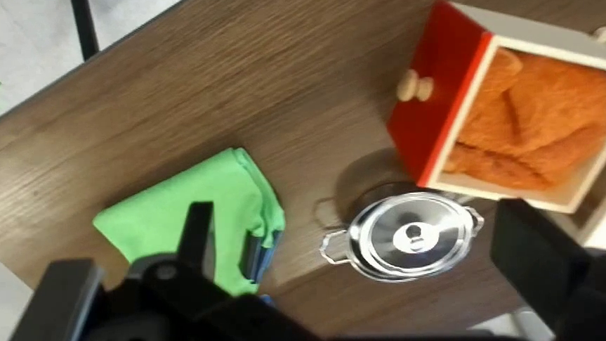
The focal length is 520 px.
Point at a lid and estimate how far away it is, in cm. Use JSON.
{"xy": [414, 235], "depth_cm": 46.9}
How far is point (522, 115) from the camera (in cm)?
34.5
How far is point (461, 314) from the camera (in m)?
0.557
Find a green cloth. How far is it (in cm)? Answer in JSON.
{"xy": [140, 223], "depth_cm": 46.9}
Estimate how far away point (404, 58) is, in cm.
40.9
